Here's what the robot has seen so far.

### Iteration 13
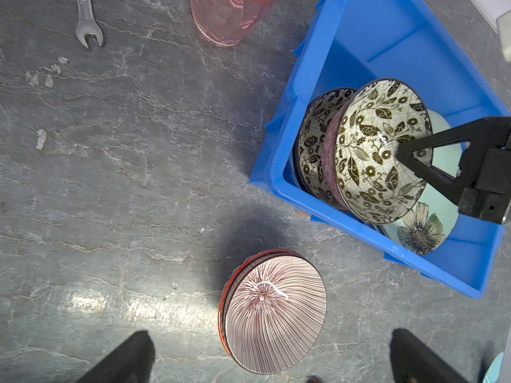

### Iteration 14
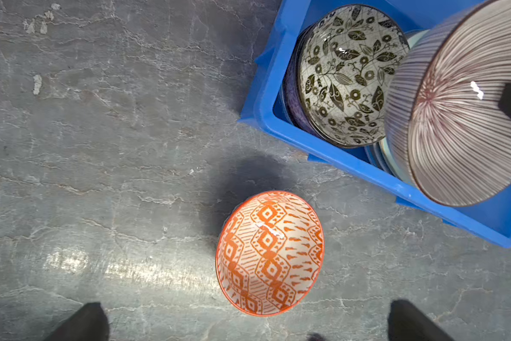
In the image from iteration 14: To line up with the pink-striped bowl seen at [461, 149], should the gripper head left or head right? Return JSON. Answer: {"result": "right"}
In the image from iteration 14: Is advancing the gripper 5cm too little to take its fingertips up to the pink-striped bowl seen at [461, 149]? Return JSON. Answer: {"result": true}
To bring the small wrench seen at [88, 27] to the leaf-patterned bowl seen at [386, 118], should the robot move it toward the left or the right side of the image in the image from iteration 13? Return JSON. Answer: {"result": "right"}
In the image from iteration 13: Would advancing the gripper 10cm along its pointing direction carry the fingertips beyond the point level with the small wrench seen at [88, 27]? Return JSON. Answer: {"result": false}
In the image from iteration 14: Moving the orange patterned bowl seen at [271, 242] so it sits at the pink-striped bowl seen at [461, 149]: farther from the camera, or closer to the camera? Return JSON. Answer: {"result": "closer"}
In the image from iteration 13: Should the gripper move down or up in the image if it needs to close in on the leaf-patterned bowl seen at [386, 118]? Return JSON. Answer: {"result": "up"}
